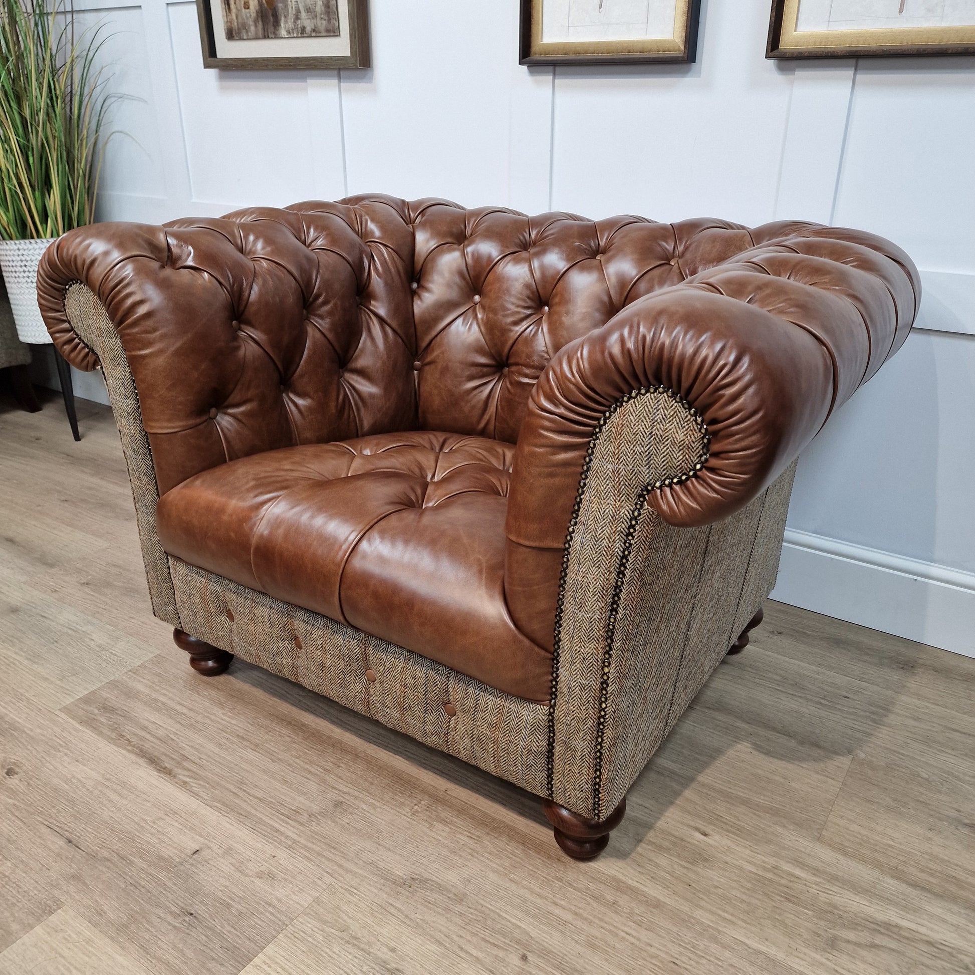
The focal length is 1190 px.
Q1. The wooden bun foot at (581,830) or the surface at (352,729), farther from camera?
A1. the surface at (352,729)

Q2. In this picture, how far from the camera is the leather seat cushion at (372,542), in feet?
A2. 5.1 feet

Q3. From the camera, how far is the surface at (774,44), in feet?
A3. 6.2 feet

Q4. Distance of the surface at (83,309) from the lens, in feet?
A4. 5.7 feet

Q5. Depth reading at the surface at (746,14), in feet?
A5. 6.3 feet

